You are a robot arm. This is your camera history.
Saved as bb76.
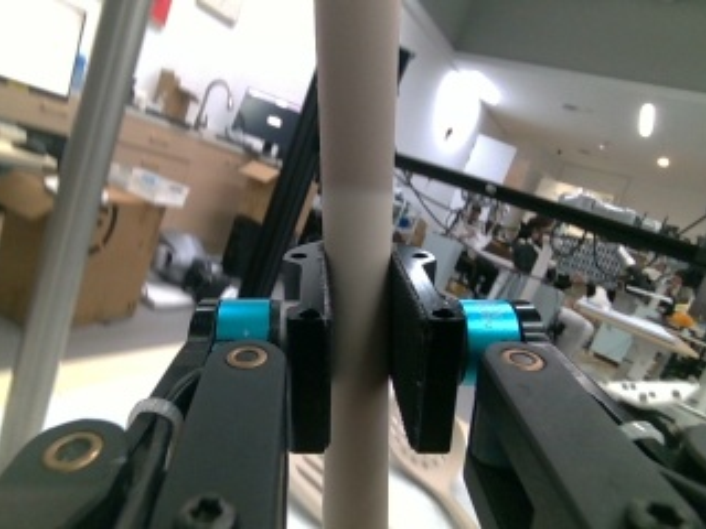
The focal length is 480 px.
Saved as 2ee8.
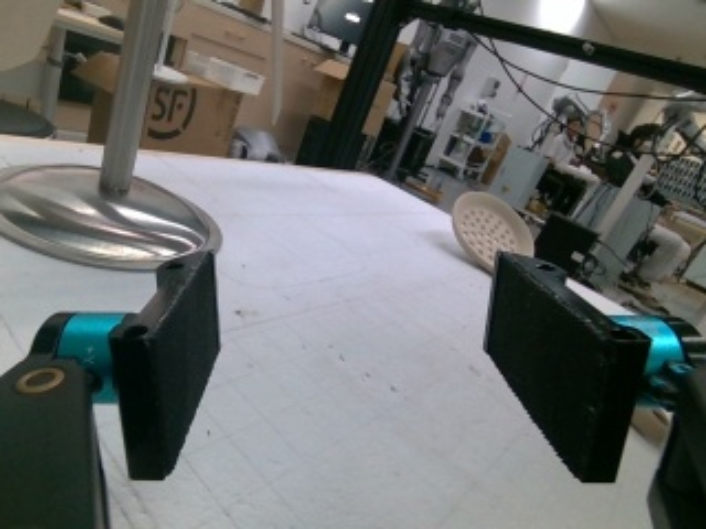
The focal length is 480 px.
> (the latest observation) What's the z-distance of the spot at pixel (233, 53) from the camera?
2797 mm.
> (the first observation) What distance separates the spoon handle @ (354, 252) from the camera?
95 mm.
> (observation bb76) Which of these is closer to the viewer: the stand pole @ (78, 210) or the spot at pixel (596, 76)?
The stand pole @ (78, 210).
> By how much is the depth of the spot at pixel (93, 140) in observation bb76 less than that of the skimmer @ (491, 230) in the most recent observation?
347 mm.
